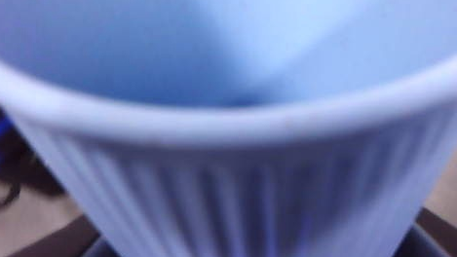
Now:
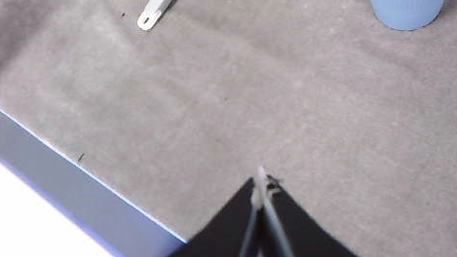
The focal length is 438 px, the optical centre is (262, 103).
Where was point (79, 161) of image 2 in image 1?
out of view
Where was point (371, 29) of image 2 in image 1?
hidden
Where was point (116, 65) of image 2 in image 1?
out of view
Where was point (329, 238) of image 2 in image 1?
on the gripper
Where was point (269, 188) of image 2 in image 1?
on the gripper
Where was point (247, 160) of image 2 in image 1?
out of view
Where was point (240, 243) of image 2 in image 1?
on the gripper
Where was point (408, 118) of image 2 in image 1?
out of view
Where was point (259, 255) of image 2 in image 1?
on the gripper
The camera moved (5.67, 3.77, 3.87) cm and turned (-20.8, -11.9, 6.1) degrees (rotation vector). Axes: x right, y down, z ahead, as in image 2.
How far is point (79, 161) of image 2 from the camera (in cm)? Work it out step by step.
In image 1: out of view, so can't triangulate
Depth by eye ≈ 41.5 cm
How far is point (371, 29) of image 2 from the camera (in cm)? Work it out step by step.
In image 1: hidden, so can't triangulate
Depth by eye ≈ 38.5 cm
